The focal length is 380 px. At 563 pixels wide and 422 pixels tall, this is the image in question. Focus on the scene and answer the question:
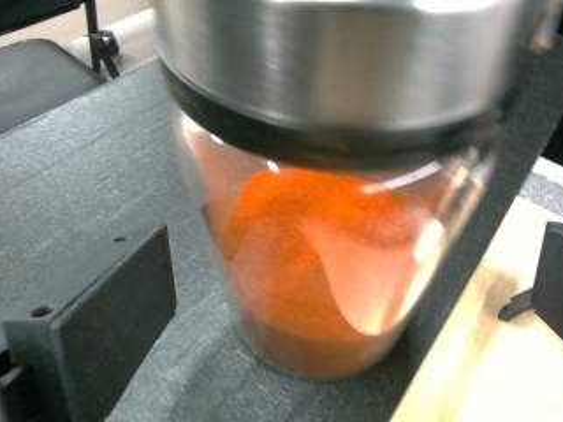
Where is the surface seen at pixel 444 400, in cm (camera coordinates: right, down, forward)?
(13.2, 15.3, 29.7)

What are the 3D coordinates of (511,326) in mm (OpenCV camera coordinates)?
(212, 106, 333)

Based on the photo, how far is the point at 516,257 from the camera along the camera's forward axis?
37.9cm

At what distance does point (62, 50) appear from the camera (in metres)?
1.242

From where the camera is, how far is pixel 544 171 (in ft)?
1.344

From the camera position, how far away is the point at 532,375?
30.6 cm

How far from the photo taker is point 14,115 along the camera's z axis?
102.7 centimetres

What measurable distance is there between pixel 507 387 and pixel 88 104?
37.8cm

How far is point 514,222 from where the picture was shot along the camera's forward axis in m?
0.407

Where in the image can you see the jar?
(321, 255)

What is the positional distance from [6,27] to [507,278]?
1202 mm

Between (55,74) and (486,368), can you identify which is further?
(55,74)

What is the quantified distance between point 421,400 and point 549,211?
277 millimetres

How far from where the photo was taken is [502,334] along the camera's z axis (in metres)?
0.328

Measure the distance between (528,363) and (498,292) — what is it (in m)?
0.067

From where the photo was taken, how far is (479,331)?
33.1cm

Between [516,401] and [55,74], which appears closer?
[516,401]
